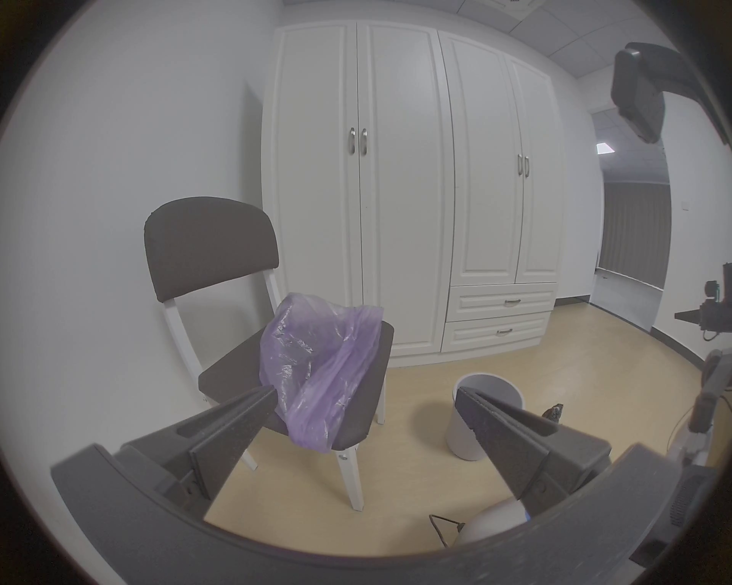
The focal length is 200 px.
Pixel <375, 457> — depth (mm)? -> 544
How far into the scene is pixel <361, 211>, counting from the camera (mm)? -> 742
Quick one: depth of pixel <406, 429> (mm)? -> 645
What depth does the camera see pixel <409, 163> at (mm)? -> 689
Range to pixel <372, 293> (mm)? -> 854
What's the depth to pixel <393, 115> (mm)? -> 619
From the viewpoint of this shot, is pixel <524, 173> under 1500 mm away? -> yes
How far is pixel <361, 211> from pixel <524, 173> (mm)? -> 833
